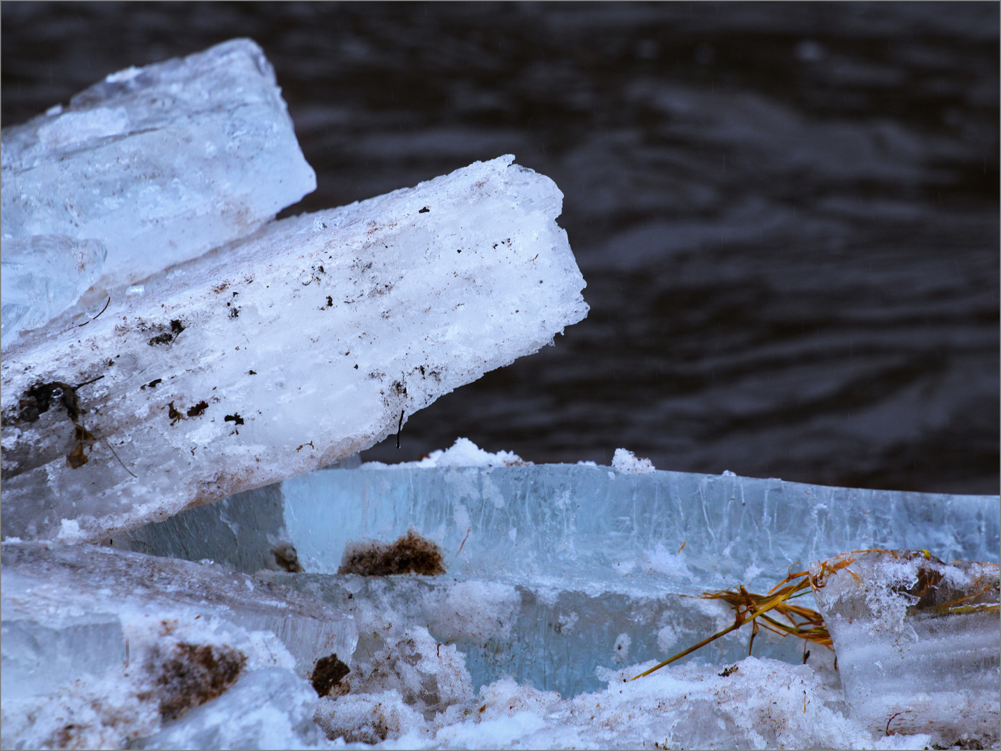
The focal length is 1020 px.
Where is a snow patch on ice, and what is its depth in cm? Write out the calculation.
Location: (458, 458)
Edges: (364, 464), (531, 462)
Span in pixels = √((531 - 364)² + (464 - 462)²) = 167 px
True span ≈ 17.7 cm
Distance from the camera = focal length · true span / span in pixels = 1020 · 17.7 / 167 = 108.1 cm
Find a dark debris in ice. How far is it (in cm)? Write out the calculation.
Location: (392, 557)
Edges: (341, 559), (440, 555)
Span in pixels = √((440 - 341)² + (559 - 555)²) = 99 px
True span ≈ 9.2 cm
Distance from the camera = focal length · true span / span in pixels = 1020 · 9.2 / 99 = 94.8 cm
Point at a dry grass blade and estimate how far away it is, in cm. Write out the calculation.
Location: (759, 609)
Edges: (633, 679), (819, 613)
Span in pixels = √((819 - 633)² + (679 - 613)²) = 197 px
True span ≈ 17.4 cm
Distance from the camera = focal length · true span / span in pixels = 1020 · 17.4 / 197 = 90.1 cm
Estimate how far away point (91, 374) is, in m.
0.793
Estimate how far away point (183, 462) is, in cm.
81.6
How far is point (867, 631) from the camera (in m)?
0.807
